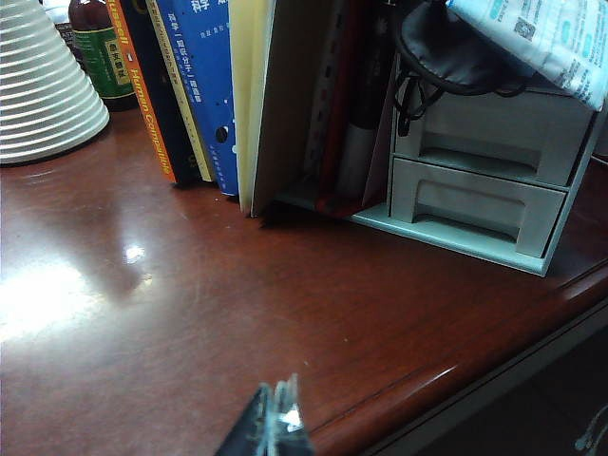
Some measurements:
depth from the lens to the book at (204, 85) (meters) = 0.361
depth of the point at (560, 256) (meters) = 0.332
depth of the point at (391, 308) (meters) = 0.302
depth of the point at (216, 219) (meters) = 0.395
